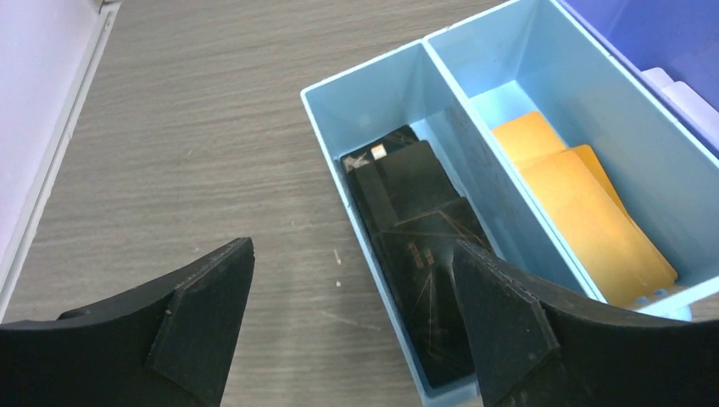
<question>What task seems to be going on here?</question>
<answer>Sorting items into bins by colour</answer>
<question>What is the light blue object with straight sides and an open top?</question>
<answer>It is a storage bin with a divider, holding items in separate compartments.</answer>
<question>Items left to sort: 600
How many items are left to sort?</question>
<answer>There are 600 items left to sort.</answer>
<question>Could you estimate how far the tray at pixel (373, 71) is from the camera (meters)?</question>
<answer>0.205 meters</answer>
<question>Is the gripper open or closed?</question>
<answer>The gripper is open.</answer>
